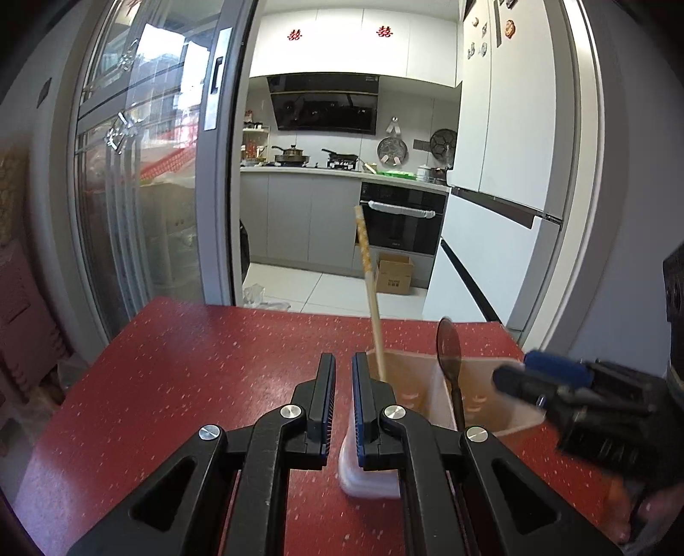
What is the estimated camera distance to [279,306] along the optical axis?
106.4cm

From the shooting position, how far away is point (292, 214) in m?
1.846

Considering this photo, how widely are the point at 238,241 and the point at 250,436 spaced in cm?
50.5

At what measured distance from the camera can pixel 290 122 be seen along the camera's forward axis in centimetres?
192.5

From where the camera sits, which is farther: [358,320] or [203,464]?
[358,320]

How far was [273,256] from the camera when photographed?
2017mm

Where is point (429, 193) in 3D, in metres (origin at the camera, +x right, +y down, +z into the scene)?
(0.584, -0.688, 1.661)

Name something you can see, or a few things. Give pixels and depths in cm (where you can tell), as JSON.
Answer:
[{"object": "white fridge", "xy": [505, 128], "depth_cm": 55.8}, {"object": "dark translucent spoon", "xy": [449, 347]}, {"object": "red speckled table", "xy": [193, 364], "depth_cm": 32.6}, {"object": "beige two-compartment utensil holder", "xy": [432, 385], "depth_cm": 20.3}, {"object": "wooden chopstick", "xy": [371, 291]}, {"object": "glass sliding door", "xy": [149, 171]}]

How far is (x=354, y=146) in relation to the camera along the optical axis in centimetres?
199.2

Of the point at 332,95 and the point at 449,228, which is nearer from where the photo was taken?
the point at 449,228

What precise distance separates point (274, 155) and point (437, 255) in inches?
64.14

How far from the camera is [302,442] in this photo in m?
0.071

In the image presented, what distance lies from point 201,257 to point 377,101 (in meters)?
2.102

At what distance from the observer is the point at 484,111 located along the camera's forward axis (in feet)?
2.280

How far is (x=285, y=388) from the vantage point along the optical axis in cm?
31.9

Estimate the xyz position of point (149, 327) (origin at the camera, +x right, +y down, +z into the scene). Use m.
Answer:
(-0.354, 0.062, 0.378)

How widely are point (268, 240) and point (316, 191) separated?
1.764ft
